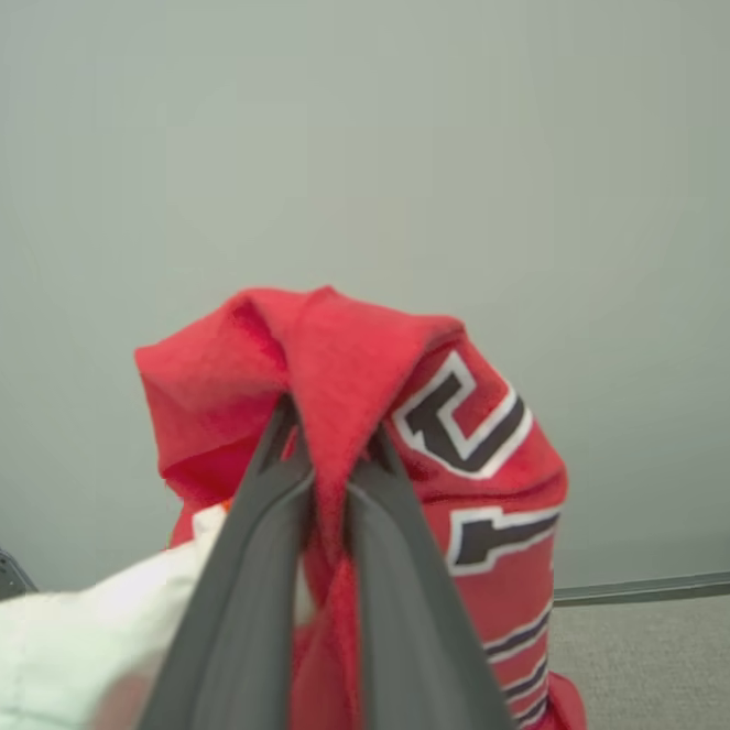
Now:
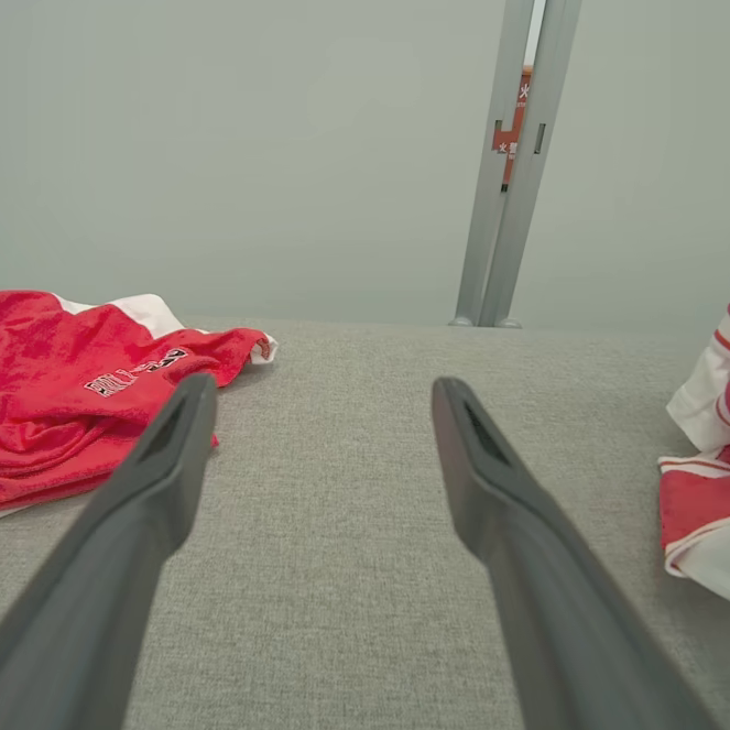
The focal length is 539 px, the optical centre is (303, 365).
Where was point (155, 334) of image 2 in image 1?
out of view
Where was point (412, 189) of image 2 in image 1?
[708, 299]
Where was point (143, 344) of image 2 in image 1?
out of view
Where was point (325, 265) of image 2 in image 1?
[584, 422]
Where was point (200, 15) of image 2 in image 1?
[358, 160]
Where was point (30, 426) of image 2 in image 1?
out of view
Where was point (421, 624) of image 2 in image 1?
out of view
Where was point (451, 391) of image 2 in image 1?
moved
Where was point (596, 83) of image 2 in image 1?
out of view
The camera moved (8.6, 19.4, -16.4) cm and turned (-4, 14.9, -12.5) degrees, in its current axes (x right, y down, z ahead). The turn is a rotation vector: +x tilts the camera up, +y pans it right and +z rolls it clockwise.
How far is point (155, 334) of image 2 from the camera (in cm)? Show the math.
Same point in image 1: out of view, so can't triangulate
Depth by eye ≈ 39.5 cm
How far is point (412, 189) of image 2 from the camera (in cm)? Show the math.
Same point in image 1: (708, 299)
Lens distortion: too large to triangulate
Depth by eye ≈ 67.4 cm
